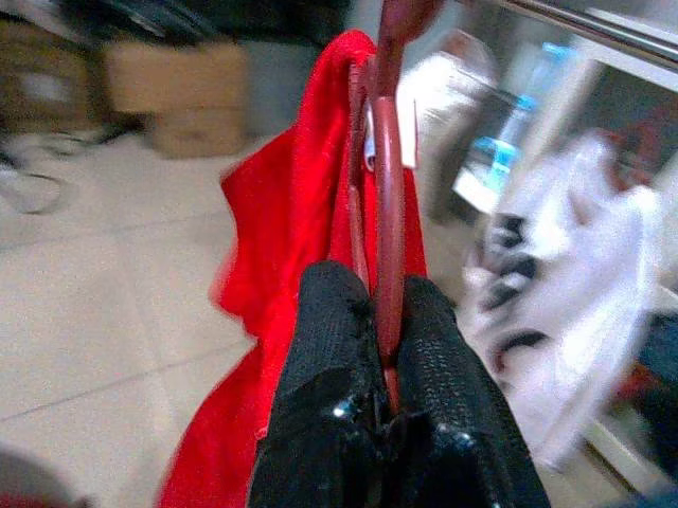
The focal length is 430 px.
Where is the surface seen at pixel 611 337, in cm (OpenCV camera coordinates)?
(23.4, 7.2, 35.6)

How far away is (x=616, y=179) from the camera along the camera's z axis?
456mm

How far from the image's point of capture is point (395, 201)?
6.9cm

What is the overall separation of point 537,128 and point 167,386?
0.988m

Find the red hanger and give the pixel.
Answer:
(389, 180)

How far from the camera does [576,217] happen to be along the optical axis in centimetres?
48.1

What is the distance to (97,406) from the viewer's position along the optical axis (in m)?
0.874

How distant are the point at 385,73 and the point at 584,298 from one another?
41.0 cm

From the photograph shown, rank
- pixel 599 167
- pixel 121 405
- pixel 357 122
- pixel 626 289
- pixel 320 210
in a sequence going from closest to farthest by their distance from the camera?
1. pixel 357 122
2. pixel 320 210
3. pixel 626 289
4. pixel 599 167
5. pixel 121 405

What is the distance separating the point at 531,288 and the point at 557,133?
22.34 inches

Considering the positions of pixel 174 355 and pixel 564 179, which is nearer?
pixel 564 179

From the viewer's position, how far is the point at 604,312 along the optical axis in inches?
14.38

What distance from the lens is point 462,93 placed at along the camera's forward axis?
549 millimetres

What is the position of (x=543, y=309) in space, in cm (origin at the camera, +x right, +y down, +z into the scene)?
(22.7, 6.3, 45.8)

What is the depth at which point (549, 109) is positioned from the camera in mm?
905

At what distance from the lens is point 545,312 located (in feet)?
1.490

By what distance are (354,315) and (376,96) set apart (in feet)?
0.120

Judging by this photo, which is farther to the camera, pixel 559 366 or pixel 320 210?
pixel 559 366
